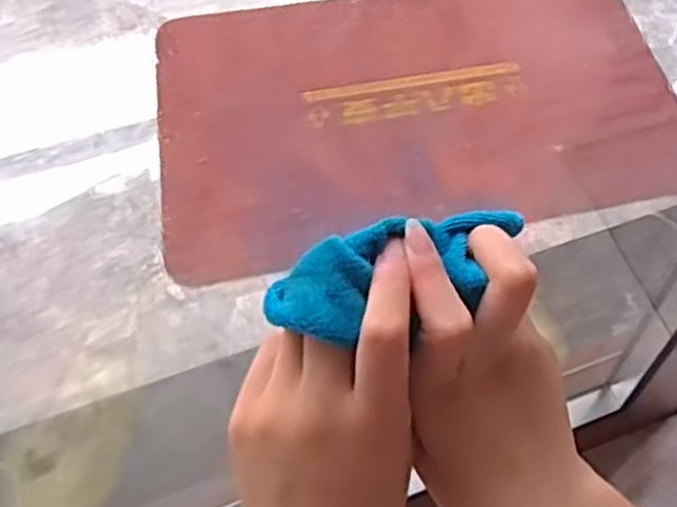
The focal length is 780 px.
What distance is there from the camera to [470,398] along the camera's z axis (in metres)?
0.332

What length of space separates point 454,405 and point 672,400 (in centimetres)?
68.3

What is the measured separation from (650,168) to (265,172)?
1.820 feet

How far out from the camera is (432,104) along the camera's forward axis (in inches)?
46.41

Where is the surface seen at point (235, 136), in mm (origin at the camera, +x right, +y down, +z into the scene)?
(-147, -174, 1147)

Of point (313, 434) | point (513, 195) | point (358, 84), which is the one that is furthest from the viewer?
point (358, 84)

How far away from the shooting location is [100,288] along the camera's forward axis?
1055 mm

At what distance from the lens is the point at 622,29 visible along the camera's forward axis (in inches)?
47.57

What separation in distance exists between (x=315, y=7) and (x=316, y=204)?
0.355 metres

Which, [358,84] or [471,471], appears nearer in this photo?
[471,471]

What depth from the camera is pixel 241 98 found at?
1.173 meters

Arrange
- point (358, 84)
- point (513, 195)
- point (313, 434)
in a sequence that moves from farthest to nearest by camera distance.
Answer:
point (358, 84) → point (513, 195) → point (313, 434)

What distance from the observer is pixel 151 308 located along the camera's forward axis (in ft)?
3.425

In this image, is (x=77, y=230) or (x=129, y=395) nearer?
(x=129, y=395)

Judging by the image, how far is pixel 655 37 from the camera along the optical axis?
122.3 cm

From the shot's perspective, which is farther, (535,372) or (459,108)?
(459,108)

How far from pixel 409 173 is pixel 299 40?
291mm

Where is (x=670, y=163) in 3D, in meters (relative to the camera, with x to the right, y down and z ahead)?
(0.486, -0.129, 1.077)

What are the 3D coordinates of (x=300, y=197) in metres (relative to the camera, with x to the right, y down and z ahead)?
(-0.051, -0.082, 1.118)

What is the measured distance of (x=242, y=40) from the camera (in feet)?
3.987

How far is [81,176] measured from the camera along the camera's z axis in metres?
1.147

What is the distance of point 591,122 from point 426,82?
268 mm

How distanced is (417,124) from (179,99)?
1.174 feet
